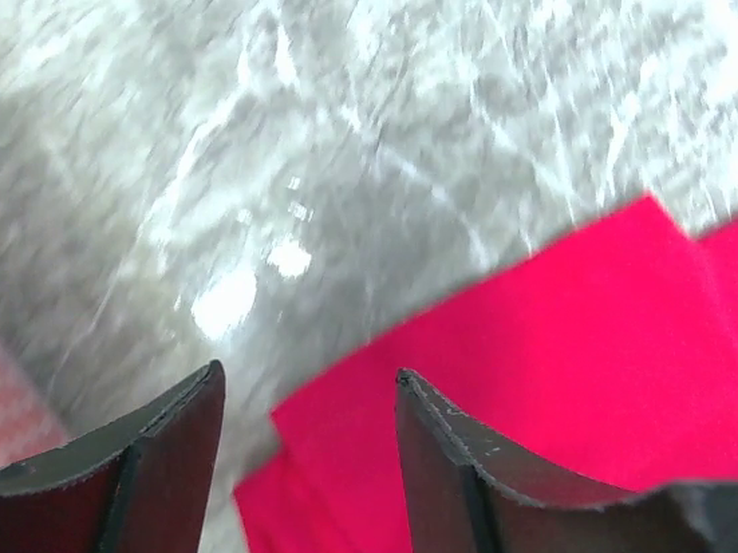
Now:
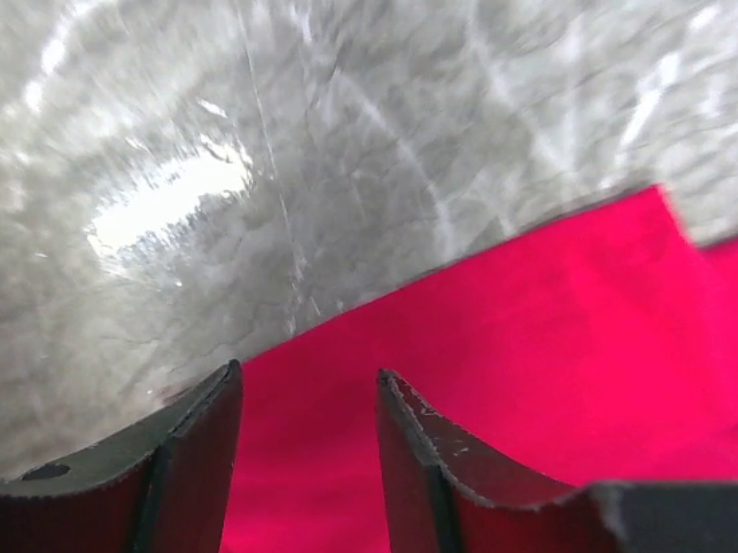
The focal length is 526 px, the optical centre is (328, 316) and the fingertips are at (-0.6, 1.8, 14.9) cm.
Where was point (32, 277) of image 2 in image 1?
[172, 323]
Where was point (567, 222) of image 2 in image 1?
[579, 232]
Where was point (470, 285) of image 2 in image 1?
[506, 290]
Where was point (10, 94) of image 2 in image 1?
[158, 193]
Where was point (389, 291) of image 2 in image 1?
[441, 301]
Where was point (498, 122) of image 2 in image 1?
[506, 163]
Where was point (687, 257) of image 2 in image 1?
[686, 248]
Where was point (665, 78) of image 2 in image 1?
[630, 112]
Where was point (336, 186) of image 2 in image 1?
[390, 226]
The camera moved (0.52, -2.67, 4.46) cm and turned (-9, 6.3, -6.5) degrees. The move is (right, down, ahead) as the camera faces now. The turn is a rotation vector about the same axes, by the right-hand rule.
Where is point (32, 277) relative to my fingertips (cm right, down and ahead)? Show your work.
Same point in image 1: (172, 323)
Lens distortion: small
Without the rotation = (172, 323) rotated by (9, -6.3, 6.5) degrees = (109, 216)
Disparity in x = 109 − 32 = 77 px
Pixels from centre = 109 − 328 = -219 px
Depth = (focal length × move right − pixels from centre × move ahead) ÷ disparity = (526 × 0.52 − (-219) × 4.46) ÷ 77 = (273.52 − (-976.74)) ÷ 77 = 1250.26 ÷ 77 = 16.2 cm
Right of the camera = (x − centre x) × depth ÷ focal length = (32 − 328) × 16.2 ÷ 526 = -9.1 cm
Down from the camera = (y − centre y) × depth ÷ focal length = (277 − 316) × 16.2 ÷ 526 = -1.2 cm
Offset = (right, down, depth) − fingertips = (-9.1, -1.2, 16.2) − (-0.6, 1.8, 14.9) = (-8.5, -3.0, 1.3) cm
Is that point where the fingertips would close? no
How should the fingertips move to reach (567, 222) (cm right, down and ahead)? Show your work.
Same point in image 1: (579, 232)
Lens distortion: small
Without the rotation = (579, 232) rotated by (9, -6.3, 6.5) degrees = (531, 176)
Disparity in y = 176 − 222 = -46 px
Pixels from centre = 176 − 316 = -140 px
Depth = (focal length × move down − pixels from centre × move ahead) ÷ disparity = (526 × (-2.67) − (-140) × 4.46) ÷ (-46) = (-1404.42 − (-624.4)) ÷ (-46) = -780.02 ÷ (-46) = 17.0 cm
Right of the camera = (x − centre x) × depth ÷ focal length = (567 − 328) × 17.0 ÷ 526 = 7.7 cm
Down from the camera = (y − centre y) × depth ÷ focal length = (222 − 316) × 17.0 ÷ 526 = -3.0 cm
Offset = (right, down, depth) − fingertips = (7.7, -3.0, 17.0) − (-0.6, 1.8, 14.9) = (8.3, -4.8, 2.1) cm
Is that point where the fingertips would close? no
